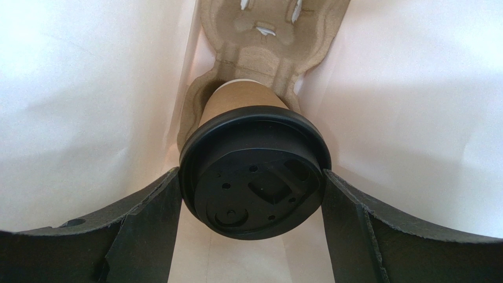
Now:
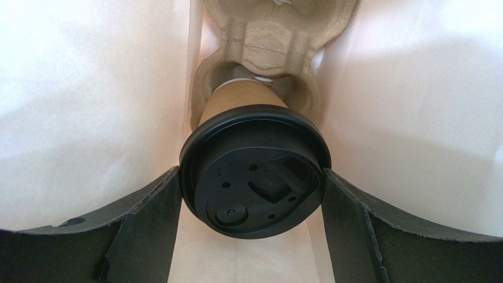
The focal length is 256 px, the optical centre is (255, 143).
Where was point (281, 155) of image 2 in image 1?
moved
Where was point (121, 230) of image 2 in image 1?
on the gripper
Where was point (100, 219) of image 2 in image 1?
on the gripper
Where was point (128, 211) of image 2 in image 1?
on the gripper
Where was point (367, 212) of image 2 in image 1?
on the gripper
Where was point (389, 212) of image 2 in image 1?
on the gripper
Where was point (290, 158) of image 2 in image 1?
moved
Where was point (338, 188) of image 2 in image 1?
on the gripper
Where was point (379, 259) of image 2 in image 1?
on the gripper
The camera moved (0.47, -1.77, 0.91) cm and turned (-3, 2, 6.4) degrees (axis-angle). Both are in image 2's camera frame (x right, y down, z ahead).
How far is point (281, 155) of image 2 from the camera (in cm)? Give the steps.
In image 1: it moved, so can't triangulate
Depth by eye ≈ 12.0 cm
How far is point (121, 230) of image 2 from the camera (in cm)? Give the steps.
In image 1: it moves with the camera, so can't triangulate
Depth by eye ≈ 7.7 cm
